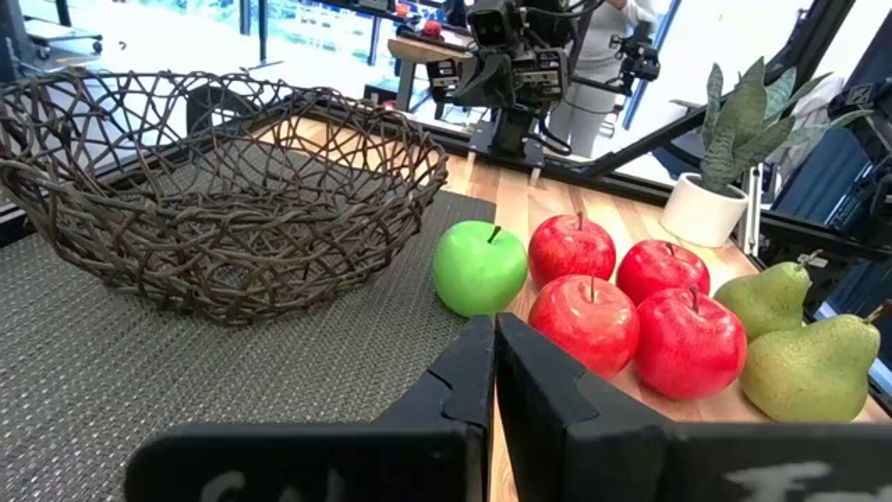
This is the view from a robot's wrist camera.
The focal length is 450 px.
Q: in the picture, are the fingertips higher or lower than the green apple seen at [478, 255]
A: lower
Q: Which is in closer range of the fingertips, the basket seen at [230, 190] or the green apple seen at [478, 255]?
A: the green apple
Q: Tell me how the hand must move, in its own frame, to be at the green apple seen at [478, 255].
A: 0.4 inches right, then 2.6 inches down, then 9.3 inches forward
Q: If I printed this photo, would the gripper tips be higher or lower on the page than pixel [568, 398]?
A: higher
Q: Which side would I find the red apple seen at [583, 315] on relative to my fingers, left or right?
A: right
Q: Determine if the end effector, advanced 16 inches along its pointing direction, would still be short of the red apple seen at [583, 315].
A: nope
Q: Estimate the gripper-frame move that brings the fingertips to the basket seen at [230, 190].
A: 9.5 inches left, then 1.6 inches down, then 14.4 inches forward
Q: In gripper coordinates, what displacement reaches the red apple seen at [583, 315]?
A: 3.2 inches right, then 3.5 inches down, then 7.1 inches forward
